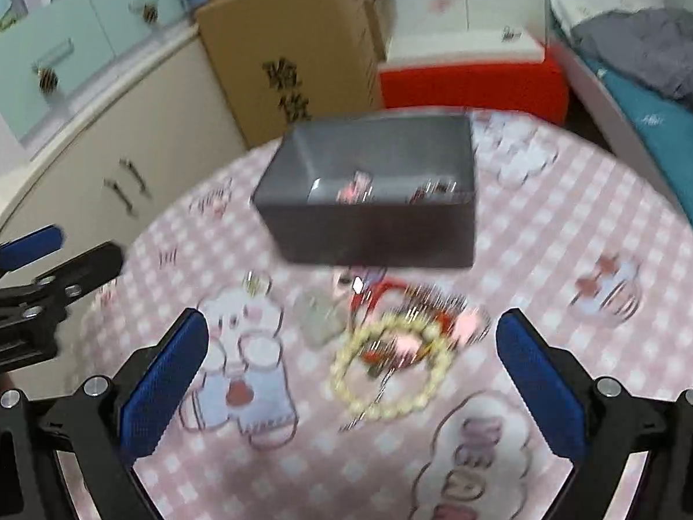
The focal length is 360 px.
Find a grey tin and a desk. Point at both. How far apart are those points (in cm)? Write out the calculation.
Grey tin: at (382, 233), depth ~ 22.3 cm
Desk: at (612, 297), depth ~ 18.7 cm
Gap across the image ~ 16.1 cm
Depth gap = 22.3 - 18.7 = 3.6 cm
Total distance = sqrt(gap across the image**2 + depth gap**2) = sqrt(16.1**2 + 3.6**2) = 16.5 cm
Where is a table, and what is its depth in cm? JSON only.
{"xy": [554, 251], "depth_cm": 22.4}
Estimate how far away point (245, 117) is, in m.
1.126
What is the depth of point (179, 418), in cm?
19.5
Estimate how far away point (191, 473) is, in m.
0.165
